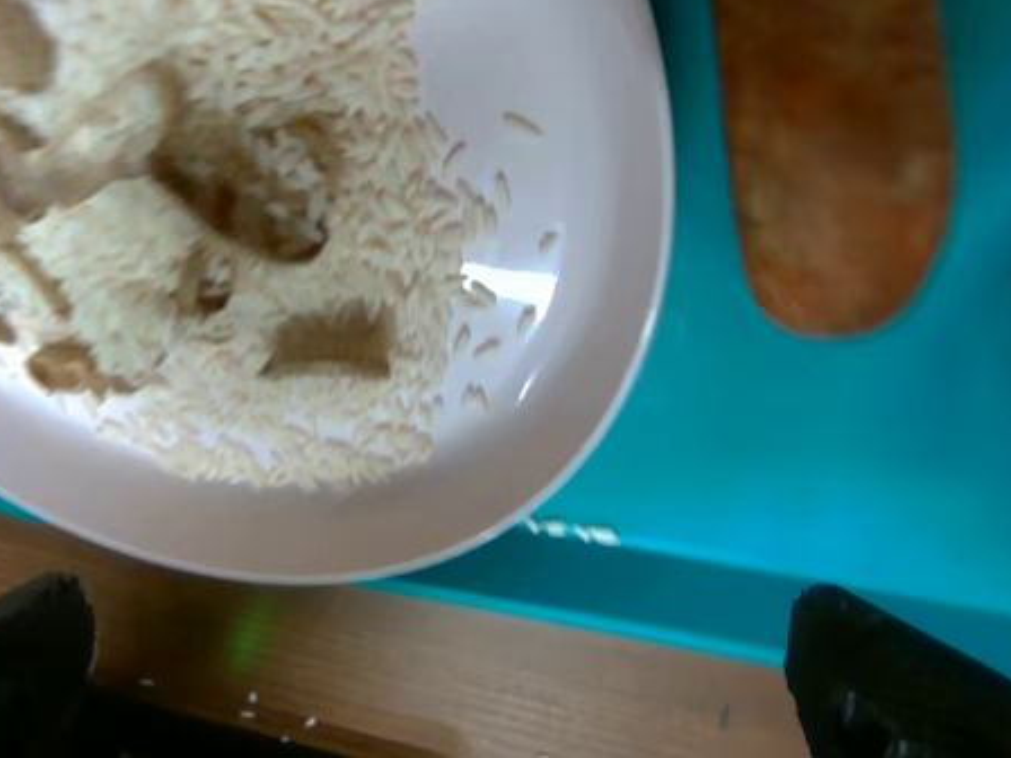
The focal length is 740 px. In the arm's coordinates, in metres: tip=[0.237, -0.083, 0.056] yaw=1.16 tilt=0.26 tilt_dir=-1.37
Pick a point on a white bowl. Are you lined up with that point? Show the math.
White bowl: pixel (538, 32)
Spot straight below the gripper: (505, 349)
Error right in the image: about 0.001 m
Error up in the image: about 0.059 m
Image right, in the arm's axes = (cos(yaw), sin(yaw)) = (cos(1.16), sin(1.16)) = (0.399, 0.917)
Image up, in the arm's axes = (-sin(yaw), cos(yaw)) = (-0.917, 0.399)
Move = error right * image right + error up * image up = 0.001 * (0.399, 0.917) + 0.059 * (-0.917, 0.399) = (-0.054, 0.024) m
New position = tip + move = (0.237, -0.083) + (-0.054, 0.024) = (0.183, -0.059) m
Distance to move = sqrt((-0.054)^2 + 0.024^2) = 0.059 m
Lined up (within 0.02 m)? 0.059 >= 0.02, so no
